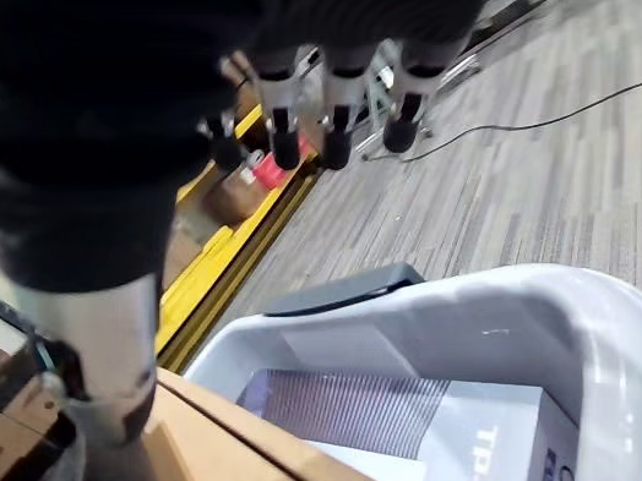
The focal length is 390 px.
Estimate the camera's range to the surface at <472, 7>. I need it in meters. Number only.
0.085
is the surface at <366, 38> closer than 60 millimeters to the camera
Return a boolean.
False
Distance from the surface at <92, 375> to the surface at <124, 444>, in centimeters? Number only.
2.8
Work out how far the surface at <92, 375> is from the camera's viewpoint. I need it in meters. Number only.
0.075
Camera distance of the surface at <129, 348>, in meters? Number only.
0.076
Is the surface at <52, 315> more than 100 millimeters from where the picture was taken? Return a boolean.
False
